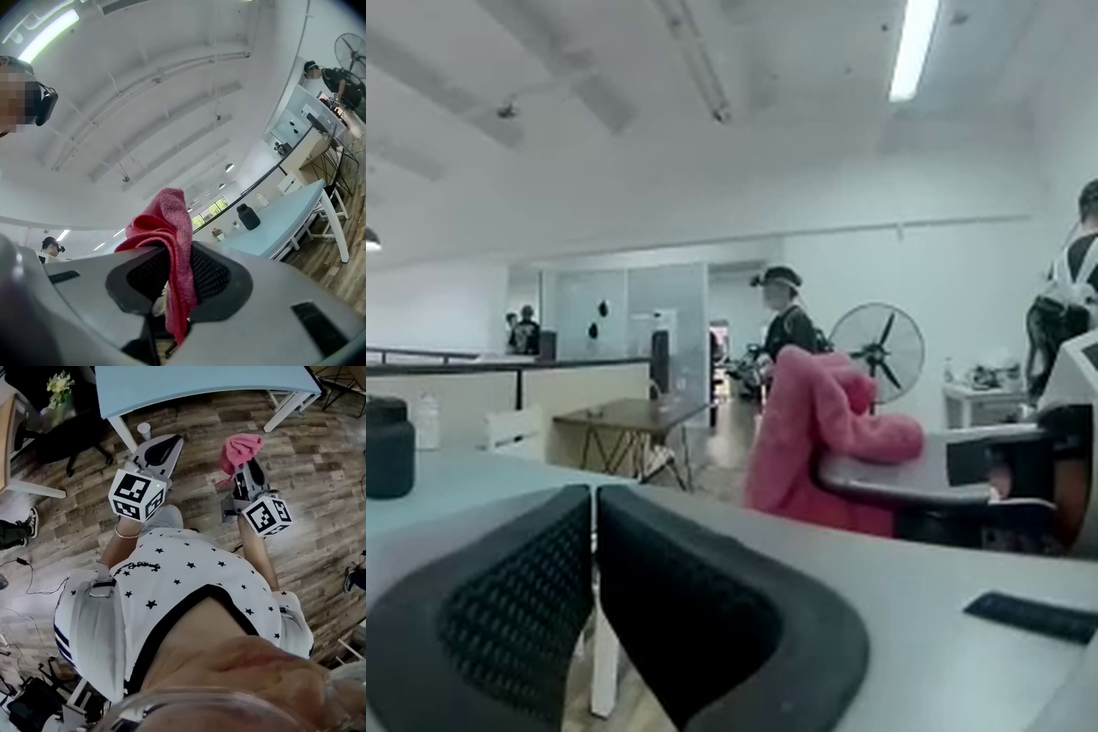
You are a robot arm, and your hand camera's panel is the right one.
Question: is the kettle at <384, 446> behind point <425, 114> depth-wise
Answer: No

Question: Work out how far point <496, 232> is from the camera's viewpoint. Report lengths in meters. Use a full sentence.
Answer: The camera sees point <496, 232> at a depth of 4.182 meters.

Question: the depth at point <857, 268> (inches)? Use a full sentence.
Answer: Looking through the camera, point <857, 268> is about 147.2 inches away.

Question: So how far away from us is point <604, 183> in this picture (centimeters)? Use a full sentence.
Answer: Point <604, 183> has a depth from the camera of 405.2 centimeters.

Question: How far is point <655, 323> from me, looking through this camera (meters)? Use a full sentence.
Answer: Point <655, 323> appears at a camera distance of 5.769 meters.

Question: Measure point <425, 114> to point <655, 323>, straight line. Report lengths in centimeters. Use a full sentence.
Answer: The actual distance between point <425, 114> and point <655, 323> is close to 401.0 centimeters.

